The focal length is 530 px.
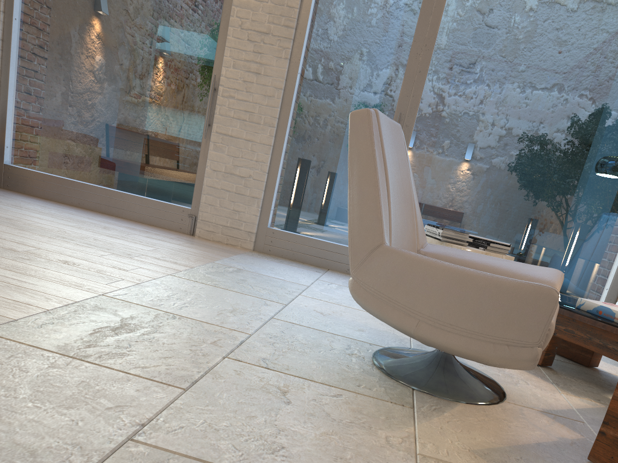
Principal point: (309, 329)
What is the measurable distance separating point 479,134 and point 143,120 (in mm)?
2845

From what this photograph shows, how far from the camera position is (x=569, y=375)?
2.80 meters

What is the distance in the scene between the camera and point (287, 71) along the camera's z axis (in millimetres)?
4240

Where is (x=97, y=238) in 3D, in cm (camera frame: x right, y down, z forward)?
(-144, -62, 357)

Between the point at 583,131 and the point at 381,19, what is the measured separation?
1.78 meters

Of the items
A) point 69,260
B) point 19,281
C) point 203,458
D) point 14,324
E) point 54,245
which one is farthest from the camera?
point 54,245

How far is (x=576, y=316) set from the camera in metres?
2.64

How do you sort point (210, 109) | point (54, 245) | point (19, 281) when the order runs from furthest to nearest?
point (210, 109), point (54, 245), point (19, 281)

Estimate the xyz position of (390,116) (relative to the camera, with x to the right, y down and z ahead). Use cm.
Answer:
(66, -172, 424)

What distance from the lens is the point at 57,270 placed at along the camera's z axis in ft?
8.35

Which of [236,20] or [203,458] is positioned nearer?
[203,458]

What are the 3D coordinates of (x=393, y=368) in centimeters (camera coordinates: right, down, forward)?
(34, 16, 214)

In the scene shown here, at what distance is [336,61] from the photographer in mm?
4219

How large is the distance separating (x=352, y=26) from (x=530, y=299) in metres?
3.44

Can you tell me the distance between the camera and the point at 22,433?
117 cm

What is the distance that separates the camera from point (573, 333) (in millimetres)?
2681

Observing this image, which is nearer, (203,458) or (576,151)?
(203,458)

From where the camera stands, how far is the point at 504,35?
157 inches

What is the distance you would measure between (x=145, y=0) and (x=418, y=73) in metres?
2.35

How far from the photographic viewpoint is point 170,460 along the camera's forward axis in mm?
1195

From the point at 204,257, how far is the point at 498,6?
2.89m

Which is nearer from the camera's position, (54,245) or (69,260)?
(69,260)

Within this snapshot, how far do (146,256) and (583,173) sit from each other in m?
3.34
